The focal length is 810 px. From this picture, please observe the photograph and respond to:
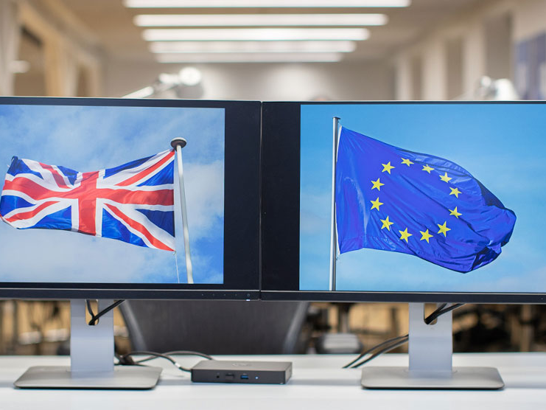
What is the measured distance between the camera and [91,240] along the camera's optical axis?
1286 millimetres

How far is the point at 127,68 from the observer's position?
1485 cm

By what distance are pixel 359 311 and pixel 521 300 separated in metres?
4.72

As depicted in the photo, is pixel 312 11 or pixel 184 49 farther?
pixel 184 49

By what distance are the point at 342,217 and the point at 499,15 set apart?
8.51 meters

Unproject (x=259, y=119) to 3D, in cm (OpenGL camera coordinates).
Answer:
(-2, 14, -130)

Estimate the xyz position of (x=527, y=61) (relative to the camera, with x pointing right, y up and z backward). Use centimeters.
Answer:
(263, 148, -845)

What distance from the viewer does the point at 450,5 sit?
9.52 m

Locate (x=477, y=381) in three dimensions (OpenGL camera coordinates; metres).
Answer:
(0.33, -0.28, -1.31)

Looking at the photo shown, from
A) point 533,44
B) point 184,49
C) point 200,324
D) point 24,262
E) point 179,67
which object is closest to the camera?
point 24,262

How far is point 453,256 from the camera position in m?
1.29

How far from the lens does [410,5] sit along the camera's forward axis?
30.7ft

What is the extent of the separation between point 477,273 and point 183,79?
1.13 metres

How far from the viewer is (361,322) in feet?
18.0

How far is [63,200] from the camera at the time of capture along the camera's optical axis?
128cm

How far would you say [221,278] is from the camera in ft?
4.21

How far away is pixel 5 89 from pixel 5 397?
20.0ft

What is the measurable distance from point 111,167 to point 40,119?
0.45ft

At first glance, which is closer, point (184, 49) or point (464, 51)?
point (464, 51)

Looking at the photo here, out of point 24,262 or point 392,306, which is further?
point 392,306

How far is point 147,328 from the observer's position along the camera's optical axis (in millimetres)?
1884

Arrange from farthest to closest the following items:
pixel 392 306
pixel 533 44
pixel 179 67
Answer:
pixel 179 67, pixel 533 44, pixel 392 306

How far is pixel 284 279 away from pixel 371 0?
7799mm
